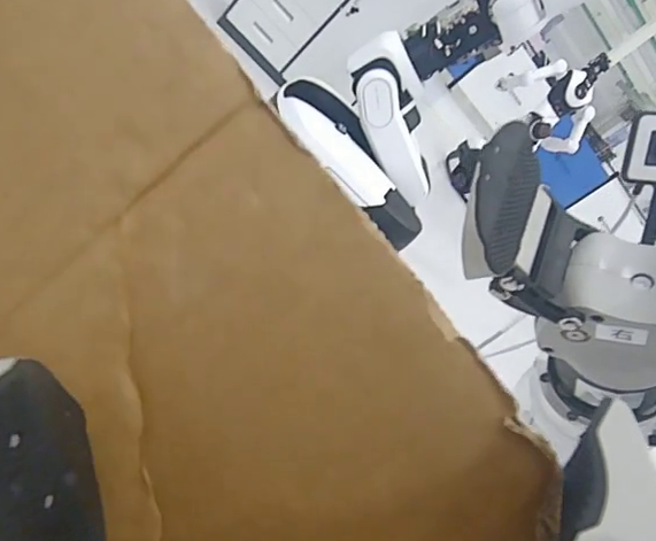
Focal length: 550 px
Need to know the nearer one: the spot at x=316, y=434 or the spot at x=511, y=10.
The spot at x=316, y=434
Please report the distance between the lens and the spot at x=200, y=412.
12.2 cm
Please report the distance between the lens and the spot at x=225, y=491.
12.3 cm
What is the depth value of the spot at x=284, y=273?
12.3 cm
